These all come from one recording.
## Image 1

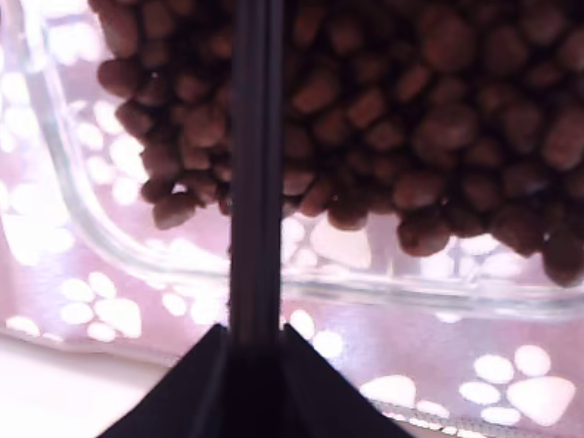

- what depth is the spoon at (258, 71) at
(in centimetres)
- 11.5 cm
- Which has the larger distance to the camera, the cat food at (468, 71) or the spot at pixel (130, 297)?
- the spot at pixel (130, 297)
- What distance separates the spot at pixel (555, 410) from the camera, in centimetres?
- 21.1 cm
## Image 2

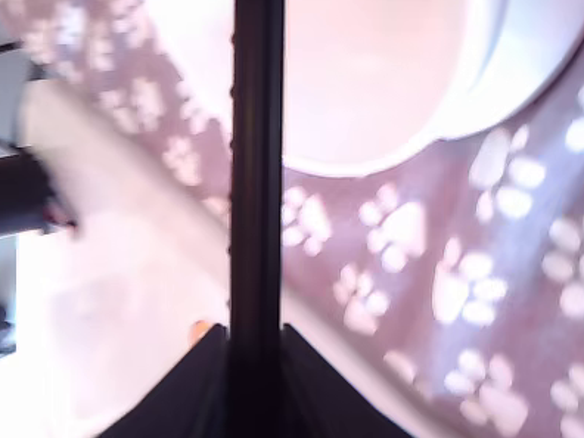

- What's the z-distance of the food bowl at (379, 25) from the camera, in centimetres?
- 19.3 cm
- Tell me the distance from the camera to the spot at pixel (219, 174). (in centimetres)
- 35.7 cm
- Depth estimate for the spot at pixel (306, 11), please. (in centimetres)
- 22.7 cm
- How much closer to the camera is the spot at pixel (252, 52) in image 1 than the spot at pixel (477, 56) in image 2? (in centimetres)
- 4.5 cm
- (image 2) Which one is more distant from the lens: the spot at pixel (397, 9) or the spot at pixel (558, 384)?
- the spot at pixel (558, 384)
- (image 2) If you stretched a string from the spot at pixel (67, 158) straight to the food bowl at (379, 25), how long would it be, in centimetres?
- 34.4 cm
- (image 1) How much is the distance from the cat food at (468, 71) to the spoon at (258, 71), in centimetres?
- 3.8 cm
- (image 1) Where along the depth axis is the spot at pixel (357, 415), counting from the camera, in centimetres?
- 9.5 cm
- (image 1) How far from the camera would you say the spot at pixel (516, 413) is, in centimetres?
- 21.5 cm
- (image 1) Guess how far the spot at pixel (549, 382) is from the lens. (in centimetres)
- 20.6 cm
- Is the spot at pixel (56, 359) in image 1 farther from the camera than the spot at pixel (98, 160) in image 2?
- nope
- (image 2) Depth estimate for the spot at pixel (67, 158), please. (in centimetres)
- 47.9 cm
